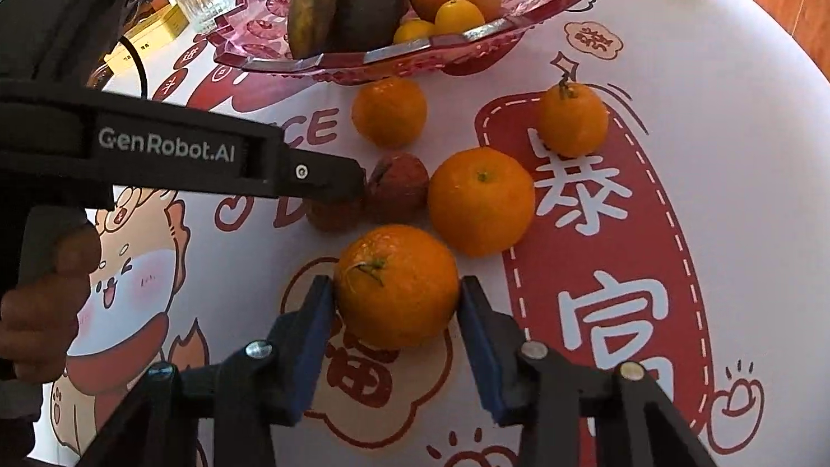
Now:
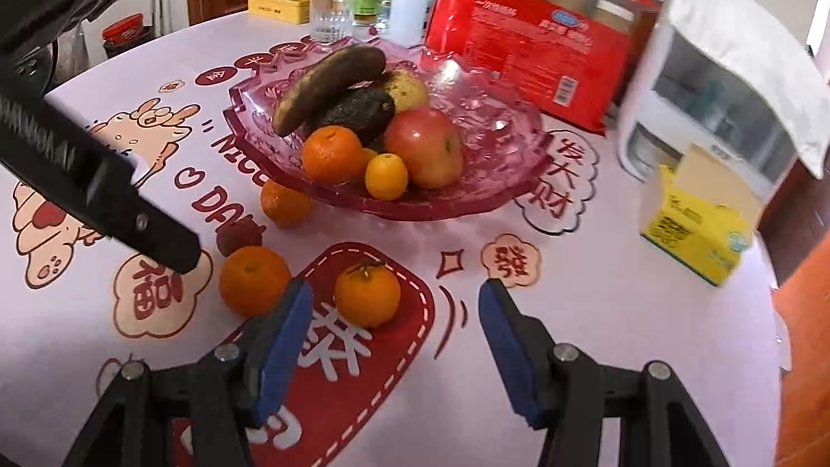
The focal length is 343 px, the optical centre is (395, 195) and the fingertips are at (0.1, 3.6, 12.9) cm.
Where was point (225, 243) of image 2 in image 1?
[399, 192]
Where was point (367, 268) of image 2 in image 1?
[561, 88]
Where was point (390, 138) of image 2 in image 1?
out of view
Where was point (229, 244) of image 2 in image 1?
[406, 191]
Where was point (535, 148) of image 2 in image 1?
out of view
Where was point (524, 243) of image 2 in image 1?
[583, 23]
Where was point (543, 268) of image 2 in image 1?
[613, 31]
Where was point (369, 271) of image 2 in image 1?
[569, 86]
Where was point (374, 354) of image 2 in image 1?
[620, 167]
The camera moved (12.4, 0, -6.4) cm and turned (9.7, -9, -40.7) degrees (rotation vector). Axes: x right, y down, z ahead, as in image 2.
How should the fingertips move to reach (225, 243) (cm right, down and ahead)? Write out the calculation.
Same point in image 1: (399, 192)
Lens distortion: too large to triangulate
Depth by eye ≈ 21.4 cm
Right of the camera ≈ -11.7 cm
Down from the camera ≈ 3.3 cm
From the fingertips = (right, down, depth) − fingertips = (-11.7, 3.3, 21.4) − (0.1, 3.6, 12.9) = (-11.8, -0.3, 8.5) cm
Between the fingers? no
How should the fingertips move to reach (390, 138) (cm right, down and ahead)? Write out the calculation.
Same point in image 1: out of view, so can't triangulate
Depth by eye ≈ 26.6 cm
Right of the camera = (x − centre x) × depth / focal length = (390 − 395) × 26.6 / 343 = -0.4 cm
Down from the camera = (y − centre y) × depth / focal length = (138 − 195) × 26.6 / 343 = -4.4 cm
From the fingertips = (right, down, depth) − fingertips = (-0.4, -4.4, 26.6) − (0.1, 3.6, 12.9) = (-0.5, -8.0, 13.7) cm
Between the fingers? no
